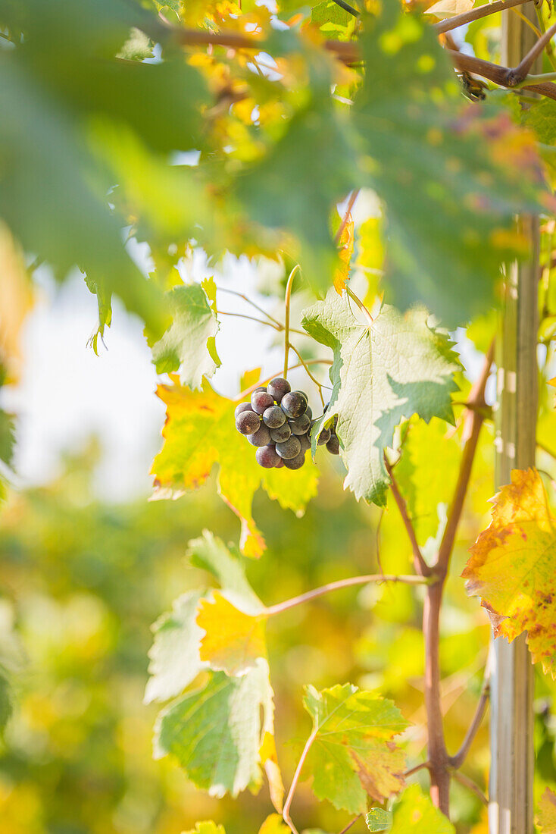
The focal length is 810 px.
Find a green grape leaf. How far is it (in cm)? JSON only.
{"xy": [379, 383], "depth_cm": 52.9}
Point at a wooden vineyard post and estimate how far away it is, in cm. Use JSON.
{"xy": [506, 459], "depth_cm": 60.1}
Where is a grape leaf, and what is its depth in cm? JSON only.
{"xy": [438, 170], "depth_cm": 37.0}
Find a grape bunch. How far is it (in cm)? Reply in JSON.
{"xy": [280, 425], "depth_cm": 59.0}
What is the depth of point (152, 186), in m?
0.347
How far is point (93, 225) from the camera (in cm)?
33.9
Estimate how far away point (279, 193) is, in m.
0.364
